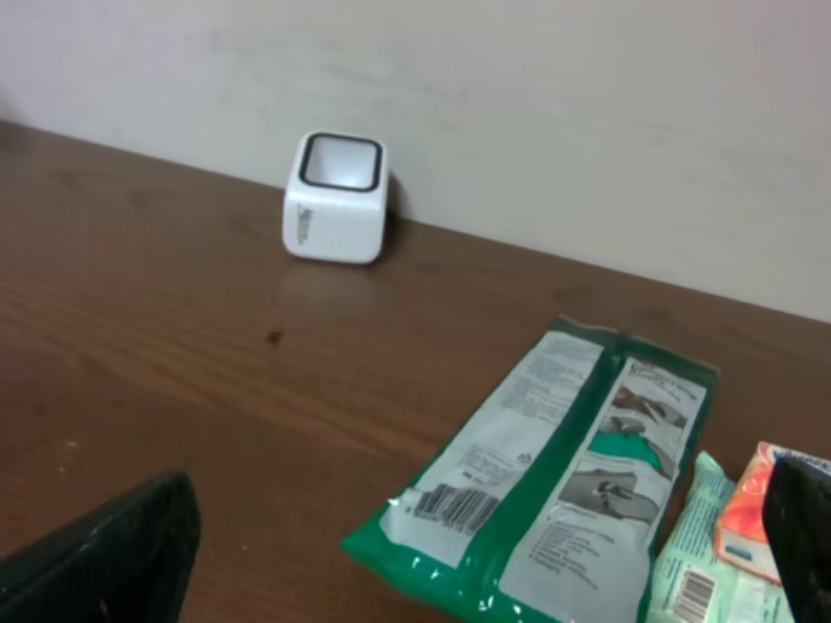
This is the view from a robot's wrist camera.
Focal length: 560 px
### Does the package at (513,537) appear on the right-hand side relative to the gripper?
yes

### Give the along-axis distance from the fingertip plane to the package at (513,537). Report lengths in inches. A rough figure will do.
5 inches

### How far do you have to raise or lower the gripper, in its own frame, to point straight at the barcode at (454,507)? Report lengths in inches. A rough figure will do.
down by 5 inches

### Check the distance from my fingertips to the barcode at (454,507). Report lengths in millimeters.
198 millimeters

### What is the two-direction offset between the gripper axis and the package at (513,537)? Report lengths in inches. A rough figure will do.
right by 1 inch and down by 5 inches

